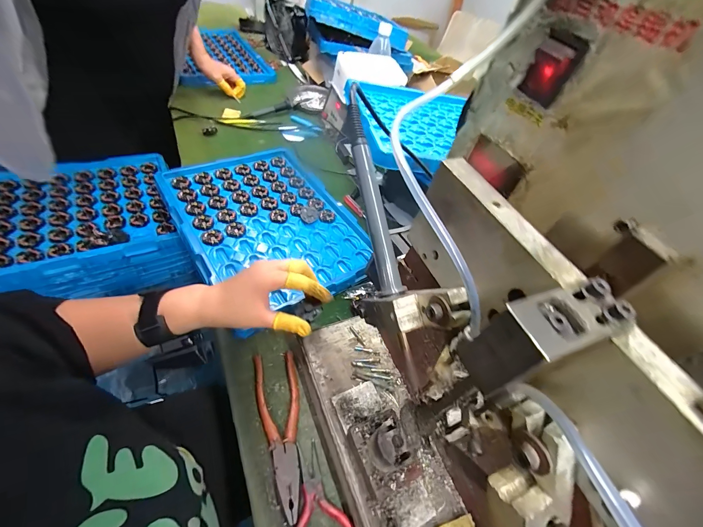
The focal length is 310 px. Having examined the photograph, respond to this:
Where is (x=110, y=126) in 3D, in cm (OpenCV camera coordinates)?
(-74.9, -42.7, 95.7)

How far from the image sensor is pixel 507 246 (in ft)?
0.454

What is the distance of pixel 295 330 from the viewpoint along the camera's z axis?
340 millimetres

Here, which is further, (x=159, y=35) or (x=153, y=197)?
(x=159, y=35)

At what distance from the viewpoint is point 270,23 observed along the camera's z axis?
3.442 ft

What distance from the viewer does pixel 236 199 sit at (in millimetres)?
570

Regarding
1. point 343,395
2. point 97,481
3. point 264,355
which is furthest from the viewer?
point 264,355

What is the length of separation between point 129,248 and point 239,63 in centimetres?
73.3

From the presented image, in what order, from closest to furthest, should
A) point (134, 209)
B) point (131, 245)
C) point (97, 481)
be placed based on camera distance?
1. point (97, 481)
2. point (131, 245)
3. point (134, 209)

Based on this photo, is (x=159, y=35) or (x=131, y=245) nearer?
(x=131, y=245)

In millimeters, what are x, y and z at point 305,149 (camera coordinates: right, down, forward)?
(-112, -279, 750)

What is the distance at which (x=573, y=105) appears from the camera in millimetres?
162

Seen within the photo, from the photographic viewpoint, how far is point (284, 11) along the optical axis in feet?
3.161

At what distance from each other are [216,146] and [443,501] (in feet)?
2.496

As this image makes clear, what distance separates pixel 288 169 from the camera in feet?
2.146

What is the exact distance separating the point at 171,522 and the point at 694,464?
331 mm

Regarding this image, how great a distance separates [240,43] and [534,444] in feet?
4.365

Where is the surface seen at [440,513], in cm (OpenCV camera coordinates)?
(8.2, 23.0, 28.3)

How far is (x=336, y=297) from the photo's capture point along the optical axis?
1.595 feet

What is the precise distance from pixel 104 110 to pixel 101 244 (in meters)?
0.648

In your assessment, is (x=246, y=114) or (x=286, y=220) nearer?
(x=286, y=220)

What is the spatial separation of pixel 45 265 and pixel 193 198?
0.242 metres

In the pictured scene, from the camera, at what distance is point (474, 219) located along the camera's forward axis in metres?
0.156
